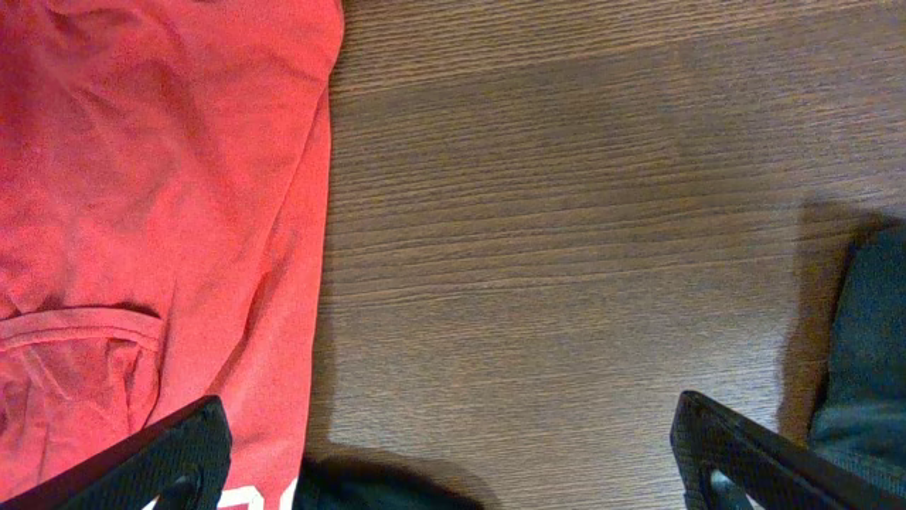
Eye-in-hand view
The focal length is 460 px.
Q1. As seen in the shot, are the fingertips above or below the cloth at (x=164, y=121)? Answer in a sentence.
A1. The fingertips appear below the cloth at (x=164, y=121) in the shot.

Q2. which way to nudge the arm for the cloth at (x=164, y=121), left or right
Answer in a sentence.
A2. Relative to my fingers, the cloth at (x=164, y=121) is on my left.

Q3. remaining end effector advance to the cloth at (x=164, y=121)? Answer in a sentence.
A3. The remaining forward travel before the fingers are even with the cloth at (x=164, y=121) is 14.5 cm.

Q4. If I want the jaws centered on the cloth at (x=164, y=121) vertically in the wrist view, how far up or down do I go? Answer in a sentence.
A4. The up/down move of the end effector in its own frame that lines it up with the cloth at (x=164, y=121) is 3.6 cm up.

